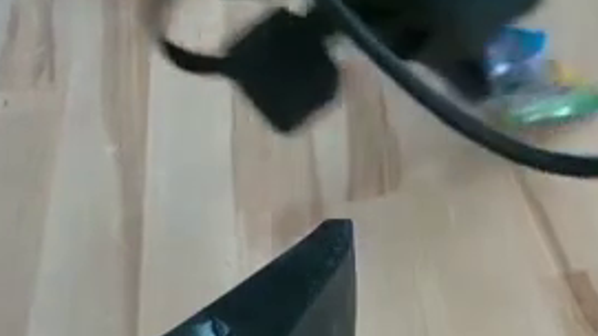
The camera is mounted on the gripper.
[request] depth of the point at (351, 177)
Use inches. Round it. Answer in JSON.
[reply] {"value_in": 14}
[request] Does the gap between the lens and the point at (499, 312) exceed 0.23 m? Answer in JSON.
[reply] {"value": true}
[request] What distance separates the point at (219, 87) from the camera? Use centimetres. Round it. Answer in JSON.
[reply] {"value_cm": 43}
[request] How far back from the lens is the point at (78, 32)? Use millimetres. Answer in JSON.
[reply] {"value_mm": 480}
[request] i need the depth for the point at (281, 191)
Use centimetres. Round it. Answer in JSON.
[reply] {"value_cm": 37}
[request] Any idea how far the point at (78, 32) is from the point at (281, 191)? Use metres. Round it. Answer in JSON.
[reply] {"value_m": 0.19}
